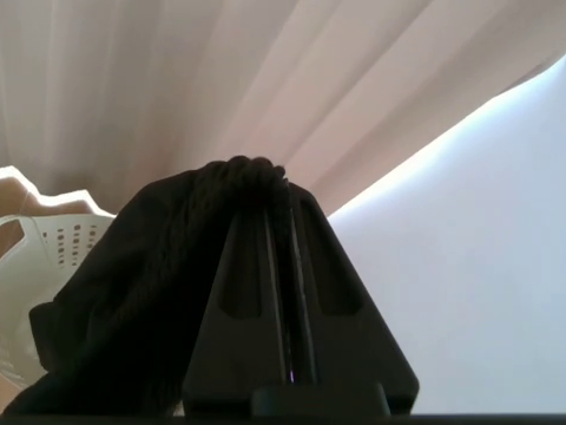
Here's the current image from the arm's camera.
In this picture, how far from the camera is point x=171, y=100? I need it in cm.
Somewhere near 77.8 cm.
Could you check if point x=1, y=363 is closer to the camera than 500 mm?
No
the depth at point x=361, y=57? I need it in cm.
The depth is 67.9 cm.
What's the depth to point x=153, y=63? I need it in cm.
69.2 cm, roughly.
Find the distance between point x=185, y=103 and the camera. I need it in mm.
786 mm from the camera.
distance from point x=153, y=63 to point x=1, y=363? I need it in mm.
~617 mm
